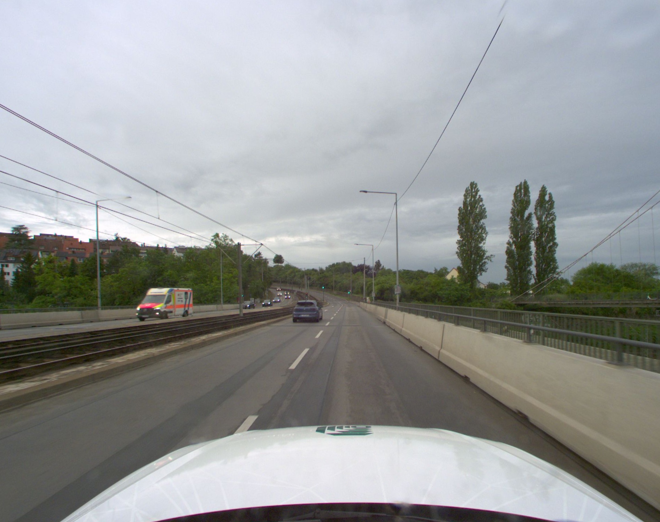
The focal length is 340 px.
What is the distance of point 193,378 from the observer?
21.1ft

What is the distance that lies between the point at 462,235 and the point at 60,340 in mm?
74201

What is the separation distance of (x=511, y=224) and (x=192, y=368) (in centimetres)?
8284

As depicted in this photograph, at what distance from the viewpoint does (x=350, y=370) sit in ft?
23.1

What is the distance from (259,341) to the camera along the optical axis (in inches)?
488

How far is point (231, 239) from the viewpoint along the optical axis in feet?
243

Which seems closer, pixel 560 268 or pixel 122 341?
pixel 122 341

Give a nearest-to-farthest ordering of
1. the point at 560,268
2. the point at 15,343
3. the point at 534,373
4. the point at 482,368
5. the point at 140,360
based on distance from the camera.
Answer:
the point at 534,373
the point at 482,368
the point at 140,360
the point at 15,343
the point at 560,268

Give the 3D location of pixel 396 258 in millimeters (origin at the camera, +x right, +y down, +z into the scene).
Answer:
(5918, -106, 29826)

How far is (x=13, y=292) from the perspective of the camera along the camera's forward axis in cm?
7431

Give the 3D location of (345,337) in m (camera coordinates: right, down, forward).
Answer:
(0.67, 3.06, 13.44)

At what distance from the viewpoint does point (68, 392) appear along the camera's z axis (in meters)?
5.65

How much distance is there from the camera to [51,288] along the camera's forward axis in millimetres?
71563

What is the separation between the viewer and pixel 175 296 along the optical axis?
29717 millimetres

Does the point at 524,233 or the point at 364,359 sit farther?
the point at 524,233

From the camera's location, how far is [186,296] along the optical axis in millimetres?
31008

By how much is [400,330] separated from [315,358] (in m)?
6.52

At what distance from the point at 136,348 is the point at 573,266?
7091cm

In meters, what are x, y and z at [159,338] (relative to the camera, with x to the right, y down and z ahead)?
(-7.19, 3.28, 14.26)

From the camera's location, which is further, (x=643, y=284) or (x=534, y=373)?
(x=643, y=284)

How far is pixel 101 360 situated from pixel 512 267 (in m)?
78.7

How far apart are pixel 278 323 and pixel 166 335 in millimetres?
7762

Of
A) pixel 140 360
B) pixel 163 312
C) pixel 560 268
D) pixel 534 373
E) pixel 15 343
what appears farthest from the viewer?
pixel 560 268
